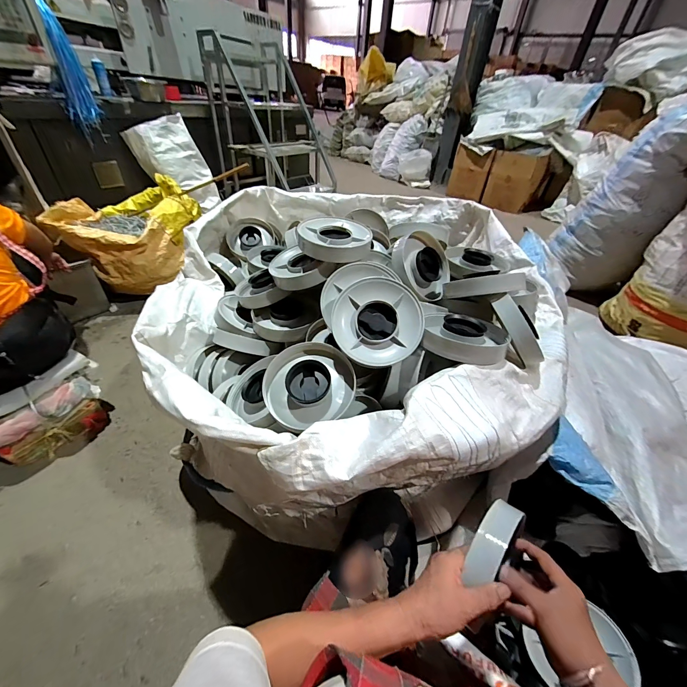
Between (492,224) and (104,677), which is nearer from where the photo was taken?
(104,677)

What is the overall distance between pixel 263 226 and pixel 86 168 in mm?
1932

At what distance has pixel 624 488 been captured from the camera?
0.62 meters

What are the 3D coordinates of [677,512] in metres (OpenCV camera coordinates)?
(0.705, 0.357, 0.645)

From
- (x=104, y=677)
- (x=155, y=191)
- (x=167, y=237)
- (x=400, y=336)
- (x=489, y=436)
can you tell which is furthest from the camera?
(x=155, y=191)

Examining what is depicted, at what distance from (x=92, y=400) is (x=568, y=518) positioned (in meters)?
1.41

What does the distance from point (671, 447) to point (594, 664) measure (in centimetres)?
68.6

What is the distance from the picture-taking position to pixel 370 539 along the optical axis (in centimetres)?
47.6

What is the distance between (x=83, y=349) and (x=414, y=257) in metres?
1.53

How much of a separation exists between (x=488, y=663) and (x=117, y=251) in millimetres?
1867

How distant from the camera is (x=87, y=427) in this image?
1.05 m

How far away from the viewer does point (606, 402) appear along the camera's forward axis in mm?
758

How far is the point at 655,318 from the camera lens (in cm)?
147.6

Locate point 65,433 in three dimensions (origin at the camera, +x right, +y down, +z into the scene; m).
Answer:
(-0.911, 0.293, 1.002)

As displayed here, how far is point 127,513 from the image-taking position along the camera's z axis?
0.87 meters

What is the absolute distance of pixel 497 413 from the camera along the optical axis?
483 millimetres

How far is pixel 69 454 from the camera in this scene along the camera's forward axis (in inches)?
40.16

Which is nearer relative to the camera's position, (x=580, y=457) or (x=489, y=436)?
(x=489, y=436)

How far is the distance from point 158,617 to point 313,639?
0.64m

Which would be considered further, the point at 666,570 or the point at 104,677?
the point at 104,677

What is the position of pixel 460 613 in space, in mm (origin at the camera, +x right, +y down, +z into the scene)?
(124, 286, 325)

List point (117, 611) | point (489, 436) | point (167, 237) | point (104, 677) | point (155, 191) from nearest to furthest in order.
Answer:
point (489, 436) → point (104, 677) → point (117, 611) → point (167, 237) → point (155, 191)

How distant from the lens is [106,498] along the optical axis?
89.7 centimetres
